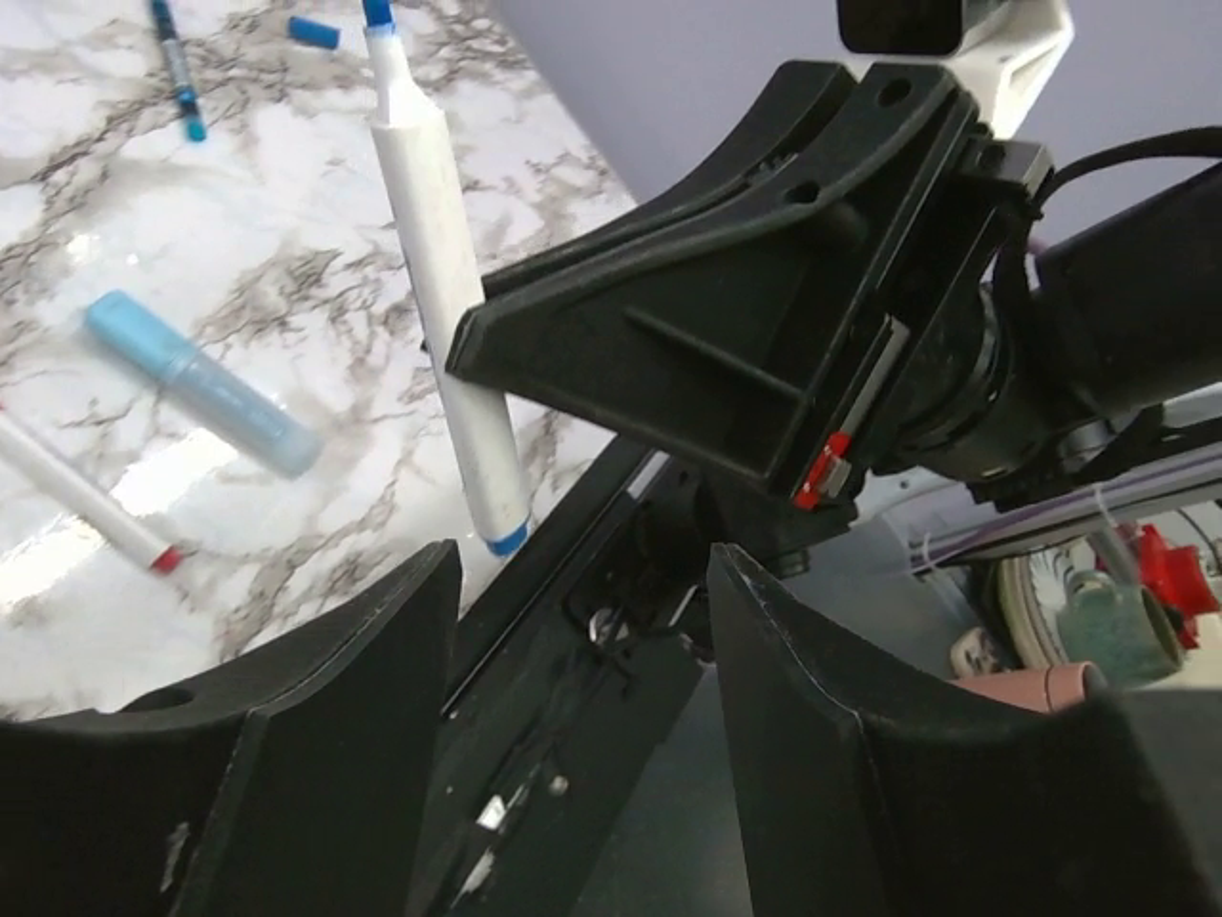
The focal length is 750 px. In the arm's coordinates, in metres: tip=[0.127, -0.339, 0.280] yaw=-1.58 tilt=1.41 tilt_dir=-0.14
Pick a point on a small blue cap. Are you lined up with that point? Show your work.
Small blue cap: pixel (125, 325)
Going straight down, the gripper lands at: (227, 724)
Gap right in the picture ≈ -0.089 m
Gap up in the picture ≈ 0.164 m
Picture right, in the arm's axes = (cos(yaw), sin(yaw)) = (cos(-1.58), sin(-1.58)) = (-0.009, -1.000)
Picture up, in the arm's axes = (-sin(yaw), cos(yaw)) = (1.000, -0.009)
Move = gap right · picture right + gap up · picture up = -0.089 · (-0.009, -1.000) + 0.164 · (1.000, -0.009) = (0.165, 0.088) m
Goal = tip + move = (0.127, -0.339) + (0.165, 0.088) = (0.292, -0.251) m
Distance to move = √(0.165² + 0.088²) = 0.187 m
Lined up (within 0.02 m)? 0.187 ≥ 0.02, so no
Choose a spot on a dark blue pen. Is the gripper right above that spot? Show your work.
Dark blue pen: pixel (184, 94)
Going straight down, the gripper lands at: (227, 724)
Gap right in the picture ≈ -0.103 m
Gap up in the picture ≈ 0.324 m
Picture right, in the arm's axes = (cos(yaw), sin(yaw)) = (cos(-1.58), sin(-1.58)) = (-0.009, -1.000)
Picture up, in the arm's axes = (-sin(yaw), cos(yaw)) = (1.000, -0.009)
Move = gap right · picture right + gap up · picture up = -0.103 · (-0.009, -1.000) + 0.324 · (1.000, -0.009) = (0.325, 0.100) m
Goal = tip + move = (0.127, -0.339) + (0.325, 0.100) = (0.452, -0.239) m
Distance to move = √(0.325² + 0.100²) = 0.340 m
Lined up (within 0.02 m)? 0.340 ≥ 0.02, so no
